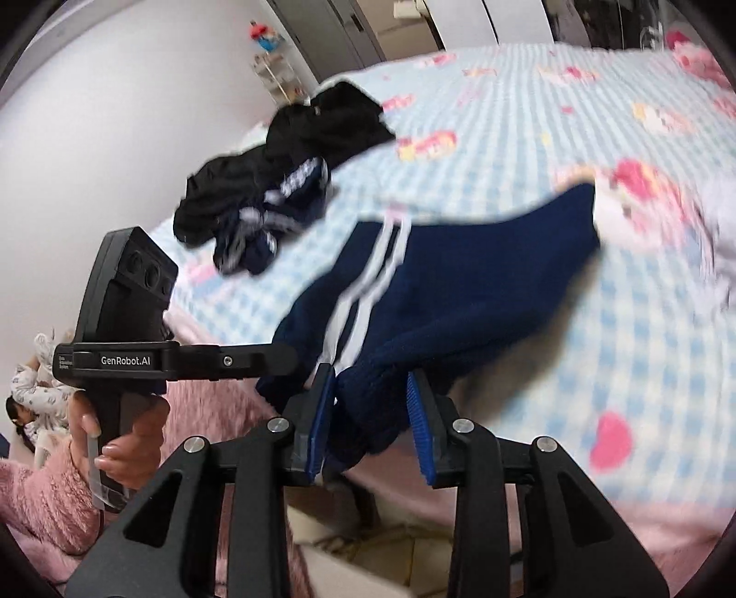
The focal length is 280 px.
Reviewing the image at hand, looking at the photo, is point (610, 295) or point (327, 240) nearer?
point (610, 295)

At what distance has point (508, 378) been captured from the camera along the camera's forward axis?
15.8cm

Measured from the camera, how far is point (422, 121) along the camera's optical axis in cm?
45.0

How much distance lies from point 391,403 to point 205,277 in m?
0.368

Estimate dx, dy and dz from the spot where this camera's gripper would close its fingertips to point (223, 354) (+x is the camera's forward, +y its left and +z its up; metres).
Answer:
(0.021, 0.087, 0.005)

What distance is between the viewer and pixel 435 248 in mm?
230

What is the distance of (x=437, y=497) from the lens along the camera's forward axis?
5.52 inches

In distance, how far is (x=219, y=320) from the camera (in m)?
0.305

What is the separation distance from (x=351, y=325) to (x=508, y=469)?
16.6cm

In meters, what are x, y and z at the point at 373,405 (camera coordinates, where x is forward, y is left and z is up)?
(0.128, -0.003, -0.050)

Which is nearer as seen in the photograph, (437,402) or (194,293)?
(437,402)

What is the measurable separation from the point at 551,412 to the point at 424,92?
0.741 m

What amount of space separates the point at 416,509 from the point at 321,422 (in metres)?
0.123

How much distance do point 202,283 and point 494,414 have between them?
1.317 feet

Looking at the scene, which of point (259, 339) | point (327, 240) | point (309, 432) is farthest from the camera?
point (327, 240)

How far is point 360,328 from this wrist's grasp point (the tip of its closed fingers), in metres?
0.084

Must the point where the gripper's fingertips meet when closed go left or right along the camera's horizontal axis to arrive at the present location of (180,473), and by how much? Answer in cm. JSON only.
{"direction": "left", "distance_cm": 4.9}

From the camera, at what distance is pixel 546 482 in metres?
0.046

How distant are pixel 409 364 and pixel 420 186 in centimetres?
25.5

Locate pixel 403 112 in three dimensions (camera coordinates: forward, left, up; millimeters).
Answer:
(520, -79, 417)

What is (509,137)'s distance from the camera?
316 mm

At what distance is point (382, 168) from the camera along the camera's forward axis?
1.241 feet

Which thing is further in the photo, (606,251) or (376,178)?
(376,178)

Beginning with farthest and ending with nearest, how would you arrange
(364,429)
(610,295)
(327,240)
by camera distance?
(327,240)
(610,295)
(364,429)

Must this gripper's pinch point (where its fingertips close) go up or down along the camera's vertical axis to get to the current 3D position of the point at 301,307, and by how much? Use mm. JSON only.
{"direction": "up", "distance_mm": 31}

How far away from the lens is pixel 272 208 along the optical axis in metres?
0.347

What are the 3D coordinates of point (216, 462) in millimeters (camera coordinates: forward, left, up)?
(61, 42, -45)
